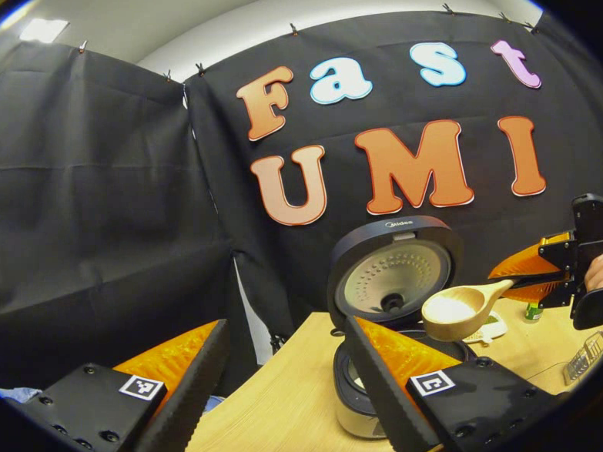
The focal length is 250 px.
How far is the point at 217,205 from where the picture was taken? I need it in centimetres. 110.2 cm.
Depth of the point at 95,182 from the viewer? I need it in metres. 0.527 m.
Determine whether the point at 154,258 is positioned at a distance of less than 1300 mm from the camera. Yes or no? Yes.
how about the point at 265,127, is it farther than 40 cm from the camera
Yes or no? Yes.
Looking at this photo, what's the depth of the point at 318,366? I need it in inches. 21.2 in.
